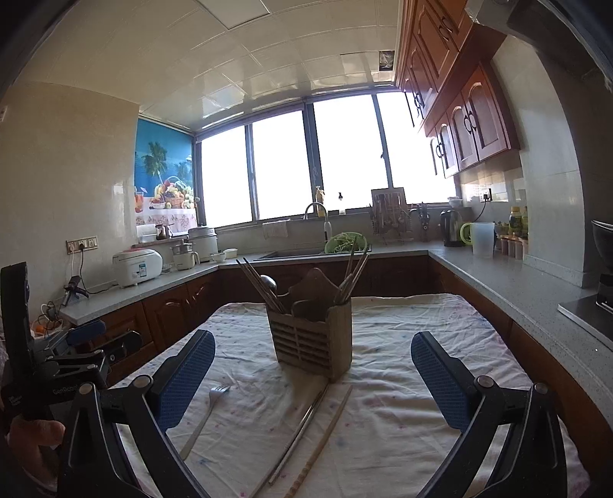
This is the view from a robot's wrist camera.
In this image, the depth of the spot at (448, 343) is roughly 41.7 centimeters.
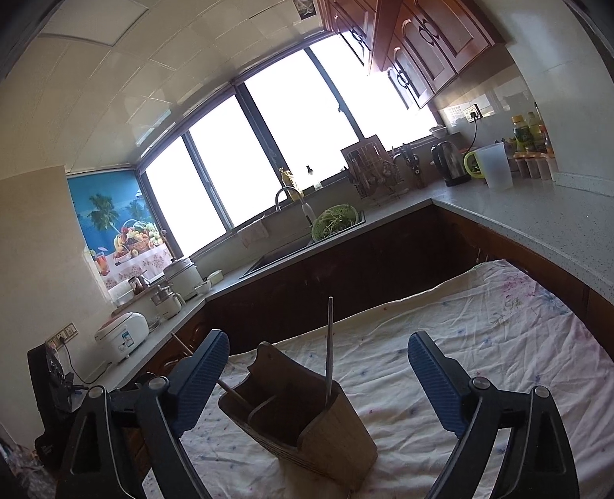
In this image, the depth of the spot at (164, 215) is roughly 221.0 centimeters.
